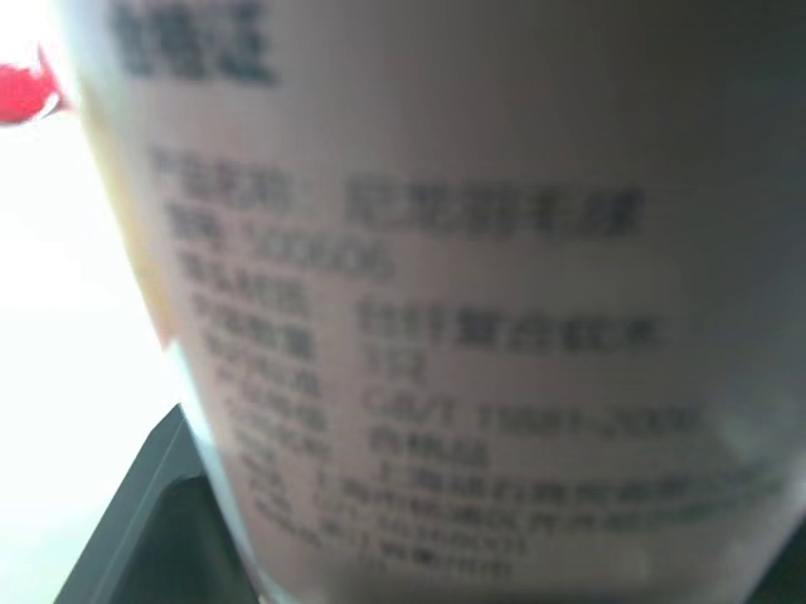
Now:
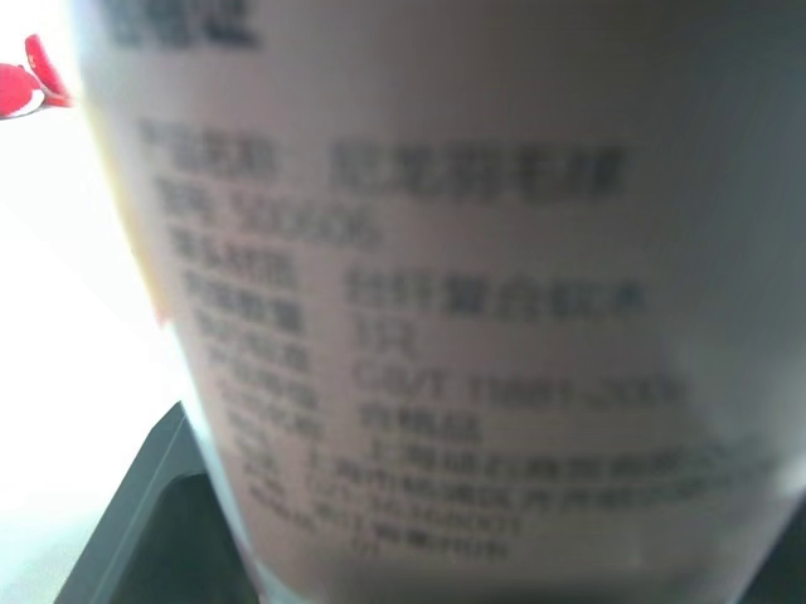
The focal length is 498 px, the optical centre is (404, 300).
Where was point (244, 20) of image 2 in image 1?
moved
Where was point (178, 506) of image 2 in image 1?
on the gripper
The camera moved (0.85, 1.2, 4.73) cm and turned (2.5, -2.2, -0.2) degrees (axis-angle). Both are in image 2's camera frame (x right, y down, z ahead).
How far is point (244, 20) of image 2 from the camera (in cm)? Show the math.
Same point in image 1: it moved, so can't triangulate
Depth by eye ≈ 3.6 cm
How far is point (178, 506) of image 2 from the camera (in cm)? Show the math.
Same point in image 1: it moves with the camera, so can't triangulate
Depth by eye ≈ 6.2 cm
